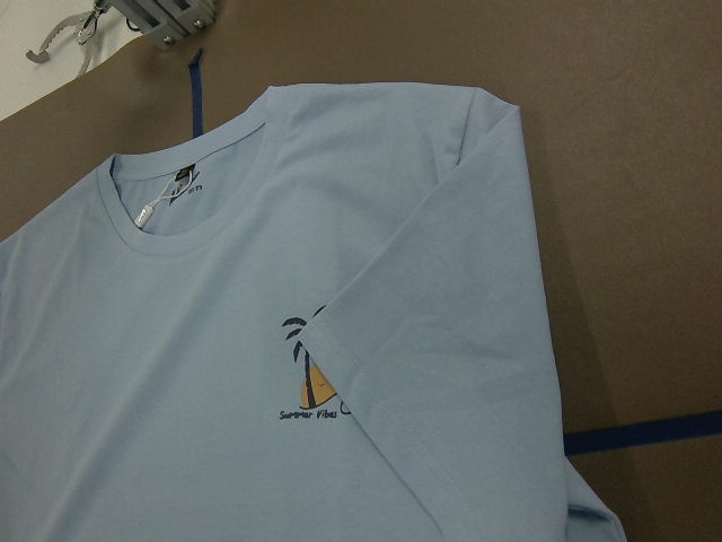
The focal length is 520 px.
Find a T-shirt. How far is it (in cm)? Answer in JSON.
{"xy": [309, 356], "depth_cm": 32.8}
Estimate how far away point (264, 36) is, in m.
0.423
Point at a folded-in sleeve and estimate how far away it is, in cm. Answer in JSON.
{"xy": [432, 344], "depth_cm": 29.6}
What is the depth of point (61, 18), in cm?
76.5
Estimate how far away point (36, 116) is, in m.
0.531
